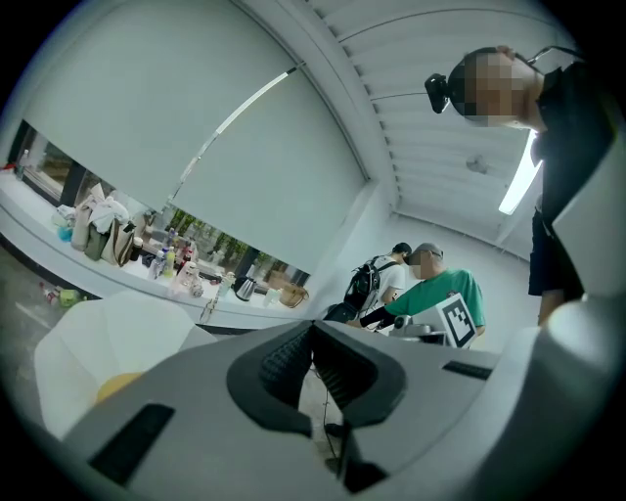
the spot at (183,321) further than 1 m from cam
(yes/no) no
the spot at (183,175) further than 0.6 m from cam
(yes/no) yes
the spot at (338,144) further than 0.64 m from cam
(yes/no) yes
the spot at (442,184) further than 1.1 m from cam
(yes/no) yes
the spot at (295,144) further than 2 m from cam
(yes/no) no
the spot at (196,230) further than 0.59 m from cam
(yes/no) yes
